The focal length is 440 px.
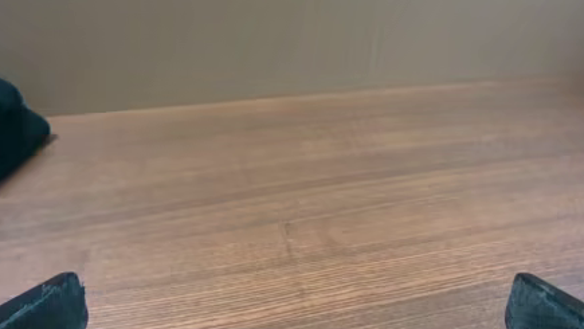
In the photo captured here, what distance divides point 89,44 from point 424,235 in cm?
45.9

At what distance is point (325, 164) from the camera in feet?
1.562

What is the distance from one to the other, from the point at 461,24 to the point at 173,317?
562 mm

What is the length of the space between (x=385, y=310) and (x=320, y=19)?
16.08 inches

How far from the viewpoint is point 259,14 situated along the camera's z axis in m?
0.566

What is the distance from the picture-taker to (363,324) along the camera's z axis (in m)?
0.302

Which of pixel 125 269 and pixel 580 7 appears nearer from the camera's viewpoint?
pixel 125 269

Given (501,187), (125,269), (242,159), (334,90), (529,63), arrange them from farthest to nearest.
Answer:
(529,63)
(334,90)
(242,159)
(501,187)
(125,269)

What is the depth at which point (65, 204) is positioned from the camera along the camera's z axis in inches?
16.41

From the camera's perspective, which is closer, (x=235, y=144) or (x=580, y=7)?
(x=235, y=144)

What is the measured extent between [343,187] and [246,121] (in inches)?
7.28

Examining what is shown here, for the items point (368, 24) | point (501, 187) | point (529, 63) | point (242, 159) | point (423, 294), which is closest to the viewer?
point (423, 294)

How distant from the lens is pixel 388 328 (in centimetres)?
30.0

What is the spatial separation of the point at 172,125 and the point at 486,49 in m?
0.486

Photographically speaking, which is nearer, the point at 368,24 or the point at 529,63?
the point at 368,24

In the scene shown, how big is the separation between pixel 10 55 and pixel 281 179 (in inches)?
14.86

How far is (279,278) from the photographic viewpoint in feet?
1.109

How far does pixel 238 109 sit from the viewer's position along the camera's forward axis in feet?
1.964

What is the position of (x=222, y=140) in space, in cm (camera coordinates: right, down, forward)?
(-8.3, -2.9, 52.4)

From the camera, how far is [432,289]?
32.8cm

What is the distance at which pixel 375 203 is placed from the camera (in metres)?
0.417

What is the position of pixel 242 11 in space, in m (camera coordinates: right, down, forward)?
(-0.065, -0.200, 0.560)

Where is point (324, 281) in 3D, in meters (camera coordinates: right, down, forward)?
(0.025, 0.088, 0.335)
